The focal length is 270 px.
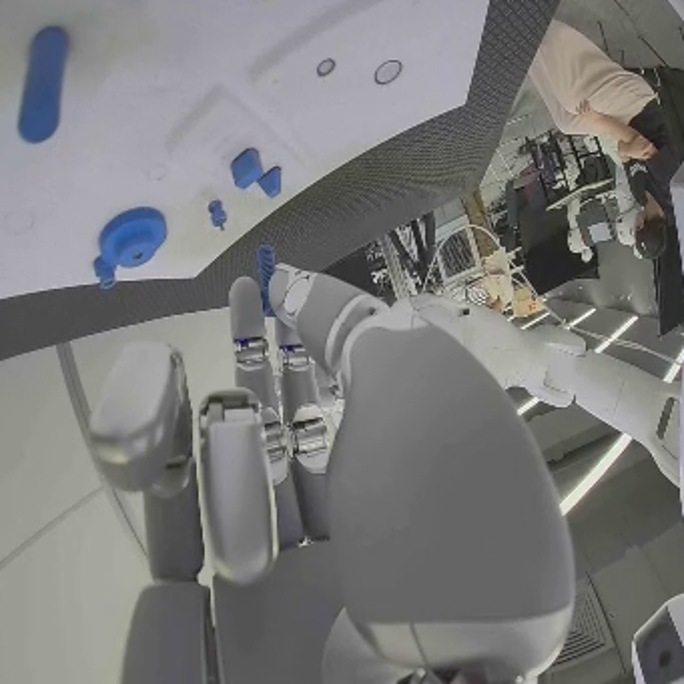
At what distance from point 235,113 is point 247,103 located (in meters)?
0.010

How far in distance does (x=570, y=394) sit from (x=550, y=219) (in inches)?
98.28

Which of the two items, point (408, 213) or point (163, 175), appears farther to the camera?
point (408, 213)

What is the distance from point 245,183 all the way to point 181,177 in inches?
2.06

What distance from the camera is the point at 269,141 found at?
0.193 m

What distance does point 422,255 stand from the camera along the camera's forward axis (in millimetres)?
744

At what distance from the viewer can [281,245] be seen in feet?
1.478

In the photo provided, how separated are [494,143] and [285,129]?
0.346 m

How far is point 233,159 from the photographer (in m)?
0.193

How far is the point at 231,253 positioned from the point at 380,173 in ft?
0.746

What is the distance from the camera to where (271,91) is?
0.486 feet

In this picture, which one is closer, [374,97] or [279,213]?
[374,97]

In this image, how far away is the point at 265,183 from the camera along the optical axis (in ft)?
0.740

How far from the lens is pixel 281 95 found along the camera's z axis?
15.4 cm

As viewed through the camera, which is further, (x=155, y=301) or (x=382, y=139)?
(x=155, y=301)

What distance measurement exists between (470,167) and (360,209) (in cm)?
21.0

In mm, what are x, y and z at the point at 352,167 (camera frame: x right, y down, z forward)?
(11, -168, 303)

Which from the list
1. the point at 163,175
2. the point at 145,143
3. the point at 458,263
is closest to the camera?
the point at 145,143

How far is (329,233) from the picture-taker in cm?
50.0

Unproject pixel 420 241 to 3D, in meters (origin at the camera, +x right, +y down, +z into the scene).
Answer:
(0.222, -0.234, 0.743)

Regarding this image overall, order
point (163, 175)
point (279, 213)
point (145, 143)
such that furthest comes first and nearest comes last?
point (279, 213) → point (163, 175) → point (145, 143)

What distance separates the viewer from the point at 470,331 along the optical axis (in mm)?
318

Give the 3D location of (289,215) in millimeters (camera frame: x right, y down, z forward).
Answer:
(-72, -140, 358)
